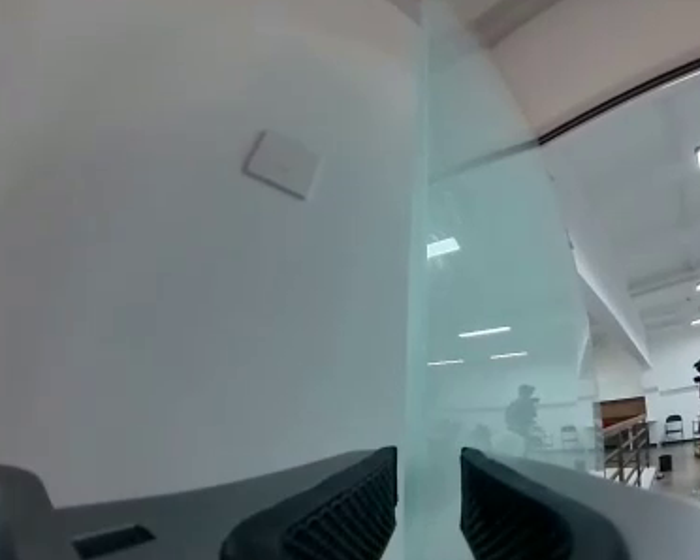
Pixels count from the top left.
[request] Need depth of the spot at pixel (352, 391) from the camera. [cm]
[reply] It's 33.5 cm away.
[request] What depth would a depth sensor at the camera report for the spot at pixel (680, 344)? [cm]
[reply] I'd say 294.0 cm.
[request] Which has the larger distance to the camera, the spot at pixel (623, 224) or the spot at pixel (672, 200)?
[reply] I'd go with the spot at pixel (623, 224).
